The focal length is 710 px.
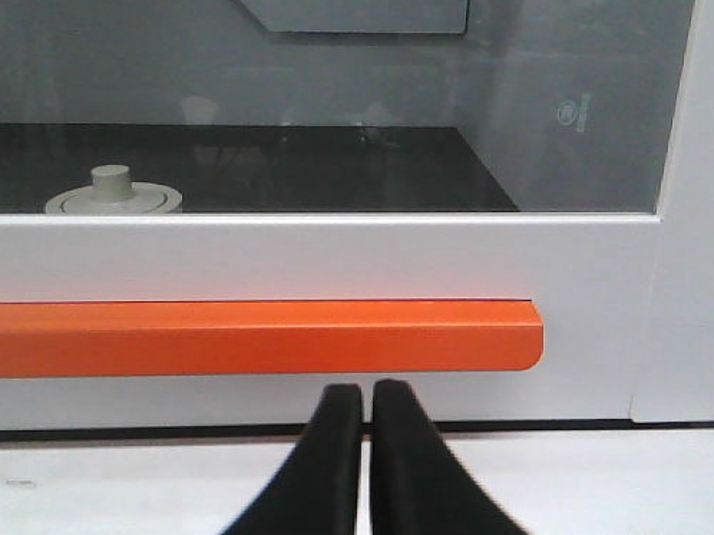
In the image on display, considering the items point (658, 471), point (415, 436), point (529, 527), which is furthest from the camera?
point (658, 471)

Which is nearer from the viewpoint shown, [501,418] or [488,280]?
[488,280]

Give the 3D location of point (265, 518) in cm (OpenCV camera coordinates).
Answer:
(-1.0, 2.7, 7.7)

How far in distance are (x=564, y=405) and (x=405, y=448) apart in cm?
27.2

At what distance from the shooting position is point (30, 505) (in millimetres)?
296

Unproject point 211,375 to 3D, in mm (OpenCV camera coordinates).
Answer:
(-62, 46, 304)

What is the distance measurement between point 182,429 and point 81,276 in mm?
93

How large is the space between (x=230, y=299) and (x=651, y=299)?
188mm

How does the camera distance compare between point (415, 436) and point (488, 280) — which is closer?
point (415, 436)

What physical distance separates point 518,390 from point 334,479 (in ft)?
0.872

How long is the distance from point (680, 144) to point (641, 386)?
11.9 cm

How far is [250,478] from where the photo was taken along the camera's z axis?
0.315 metres

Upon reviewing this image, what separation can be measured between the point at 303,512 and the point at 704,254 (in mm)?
279

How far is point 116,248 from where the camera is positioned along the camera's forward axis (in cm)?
30.0

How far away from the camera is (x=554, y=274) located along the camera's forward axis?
0.316 metres

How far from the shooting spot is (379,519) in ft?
0.349

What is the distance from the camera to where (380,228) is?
0.999 ft

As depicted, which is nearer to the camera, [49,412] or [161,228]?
[161,228]

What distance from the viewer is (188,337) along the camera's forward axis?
0.296m

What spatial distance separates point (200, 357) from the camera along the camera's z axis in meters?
0.300

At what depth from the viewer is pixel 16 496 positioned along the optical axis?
299 millimetres

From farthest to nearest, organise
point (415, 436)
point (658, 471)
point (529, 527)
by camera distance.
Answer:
point (658, 471) > point (529, 527) > point (415, 436)

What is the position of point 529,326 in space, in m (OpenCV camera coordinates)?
(0.075, 0.025, 0.304)
